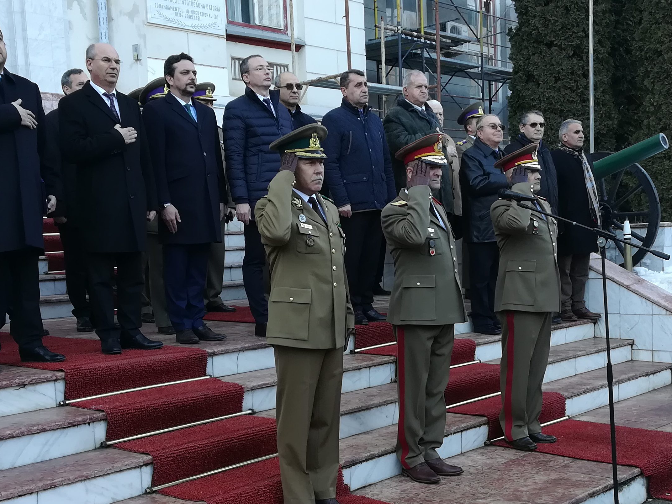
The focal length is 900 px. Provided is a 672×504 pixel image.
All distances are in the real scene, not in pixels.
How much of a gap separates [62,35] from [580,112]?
827 cm

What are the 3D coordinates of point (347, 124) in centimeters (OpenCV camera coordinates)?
(8, -86, 609)

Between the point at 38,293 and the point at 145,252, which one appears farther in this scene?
the point at 145,252

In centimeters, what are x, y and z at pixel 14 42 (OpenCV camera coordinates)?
(-322, -211, 932)

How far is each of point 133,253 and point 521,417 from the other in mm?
2349

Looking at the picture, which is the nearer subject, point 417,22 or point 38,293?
point 38,293

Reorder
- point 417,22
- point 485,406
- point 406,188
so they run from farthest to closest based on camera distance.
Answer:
point 417,22
point 485,406
point 406,188

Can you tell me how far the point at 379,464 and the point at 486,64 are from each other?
1618cm

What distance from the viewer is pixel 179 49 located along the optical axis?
11045 millimetres

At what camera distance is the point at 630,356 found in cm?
744

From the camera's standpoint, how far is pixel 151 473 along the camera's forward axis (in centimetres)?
392

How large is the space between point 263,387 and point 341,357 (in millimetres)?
1042

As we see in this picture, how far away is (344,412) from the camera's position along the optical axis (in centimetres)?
480

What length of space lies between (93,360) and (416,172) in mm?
1905

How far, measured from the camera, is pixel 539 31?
14457 mm

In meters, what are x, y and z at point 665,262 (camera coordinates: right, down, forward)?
(4.29, 0.14, 11.53)

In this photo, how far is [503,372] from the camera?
4973 mm

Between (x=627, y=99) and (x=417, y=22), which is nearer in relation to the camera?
(x=627, y=99)

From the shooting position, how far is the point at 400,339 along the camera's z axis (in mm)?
4473

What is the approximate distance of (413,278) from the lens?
4469 millimetres

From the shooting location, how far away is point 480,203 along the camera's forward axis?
262 inches

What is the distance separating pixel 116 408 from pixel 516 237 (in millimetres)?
2310

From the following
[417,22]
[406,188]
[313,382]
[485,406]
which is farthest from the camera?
[417,22]
